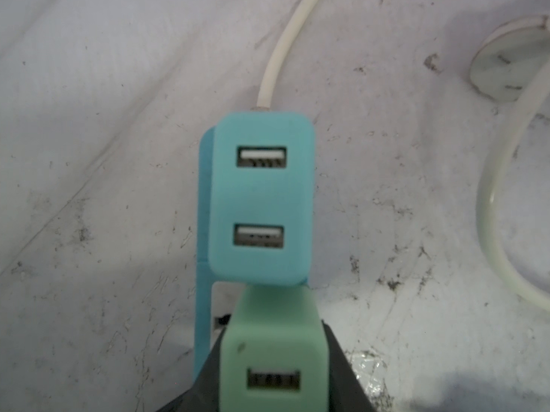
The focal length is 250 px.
How far away from the viewer does pixel (366,63) sit?
Answer:
13.4 centimetres or so.
Find the real distance, not the image one, between pixel (278,142) and pixel (241,63).
Answer:
It comes to 10.1 centimetres.
Say which is more distant from the camera: pixel (16,402) or pixel (433,209).
Answer:
That's pixel (16,402).
What distance separates pixel (241,63) from the camera?
Answer:
It's about 14.0 centimetres away.
in the picture how much farther away pixel (453,390) is than pixel (278,142)
Answer:
My estimate is 6.8 centimetres.
Please tell me the depth of pixel (180,382) as seen from the camera.
Answer:
Somewhere near 14.2 centimetres.
